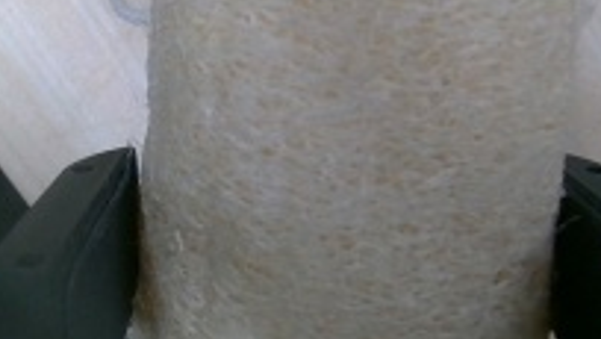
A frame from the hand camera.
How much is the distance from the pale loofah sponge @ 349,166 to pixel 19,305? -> 4 cm
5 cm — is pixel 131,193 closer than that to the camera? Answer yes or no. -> no
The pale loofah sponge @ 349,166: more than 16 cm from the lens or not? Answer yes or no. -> no
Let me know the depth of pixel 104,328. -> 8 cm
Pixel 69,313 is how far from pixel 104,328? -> 1 cm
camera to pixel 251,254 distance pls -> 8 cm
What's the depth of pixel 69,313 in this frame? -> 7 cm
